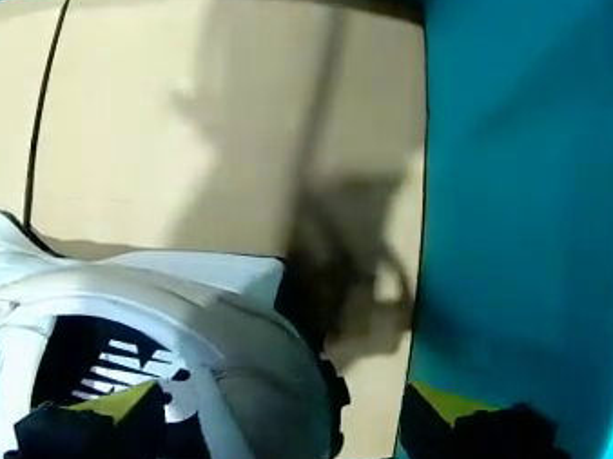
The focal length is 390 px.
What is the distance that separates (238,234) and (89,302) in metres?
0.096

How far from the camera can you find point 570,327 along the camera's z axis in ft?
0.272

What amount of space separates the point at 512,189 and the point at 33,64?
25.0cm

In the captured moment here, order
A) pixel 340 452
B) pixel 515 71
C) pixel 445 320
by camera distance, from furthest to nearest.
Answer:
pixel 340 452 → pixel 445 320 → pixel 515 71

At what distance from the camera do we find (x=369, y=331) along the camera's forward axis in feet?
0.620

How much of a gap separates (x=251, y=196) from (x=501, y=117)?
11.7cm

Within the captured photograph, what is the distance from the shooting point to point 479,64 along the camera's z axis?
0.451 feet

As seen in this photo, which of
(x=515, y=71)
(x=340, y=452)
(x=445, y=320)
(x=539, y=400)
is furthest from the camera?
(x=340, y=452)

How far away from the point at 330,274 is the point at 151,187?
98 millimetres

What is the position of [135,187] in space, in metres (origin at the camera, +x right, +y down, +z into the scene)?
(-0.084, -0.021, 0.176)

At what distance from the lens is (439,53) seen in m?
0.176

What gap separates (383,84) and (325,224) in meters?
0.081

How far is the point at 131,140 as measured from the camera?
176mm

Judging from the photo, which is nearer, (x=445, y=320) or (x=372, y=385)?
(x=445, y=320)

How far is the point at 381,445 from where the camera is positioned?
7.43 inches

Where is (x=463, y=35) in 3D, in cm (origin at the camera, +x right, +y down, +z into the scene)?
(7.2, -9.0, 15.0)

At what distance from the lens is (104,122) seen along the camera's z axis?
17.4 cm

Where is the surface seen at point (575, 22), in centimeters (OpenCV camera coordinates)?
(7.8, -6.1, 7.9)

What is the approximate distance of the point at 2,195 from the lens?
0.542 feet

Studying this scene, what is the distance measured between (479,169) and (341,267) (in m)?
0.082

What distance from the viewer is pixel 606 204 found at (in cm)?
7.4

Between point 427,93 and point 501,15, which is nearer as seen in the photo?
point 501,15
